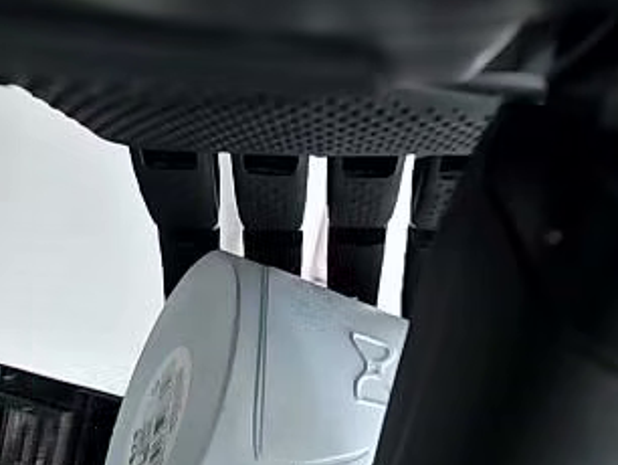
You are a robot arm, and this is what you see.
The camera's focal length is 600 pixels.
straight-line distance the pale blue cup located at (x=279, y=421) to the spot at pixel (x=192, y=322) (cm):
3.1
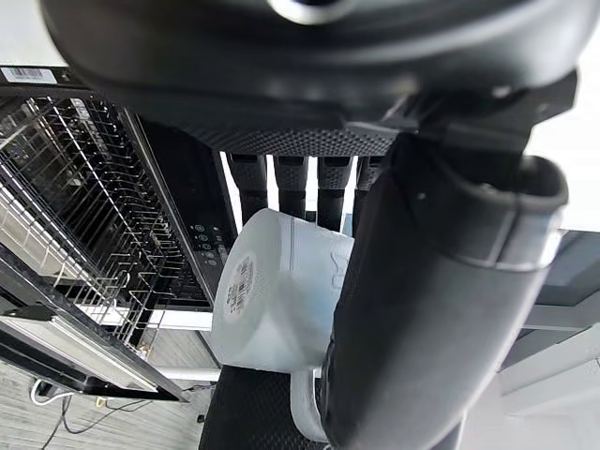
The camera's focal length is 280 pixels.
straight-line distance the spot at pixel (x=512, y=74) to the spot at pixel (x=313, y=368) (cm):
10.1
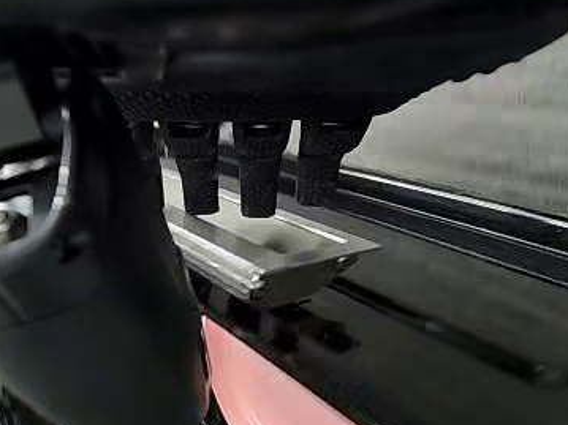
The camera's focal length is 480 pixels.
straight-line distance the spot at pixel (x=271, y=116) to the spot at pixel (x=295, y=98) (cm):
1.2
